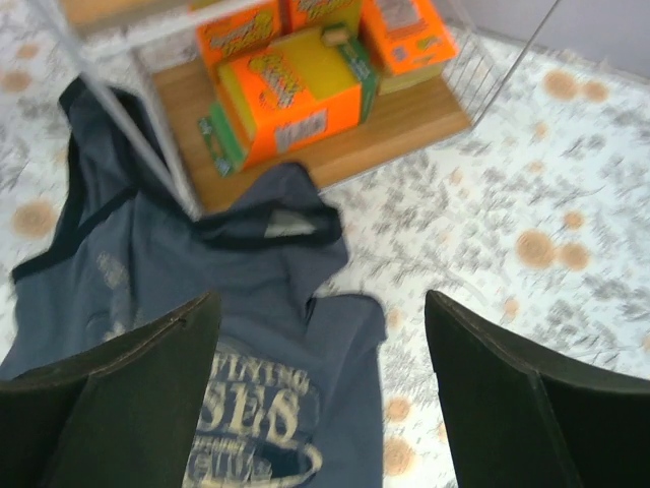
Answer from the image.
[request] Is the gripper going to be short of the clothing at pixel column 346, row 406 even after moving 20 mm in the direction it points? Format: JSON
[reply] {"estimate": true}
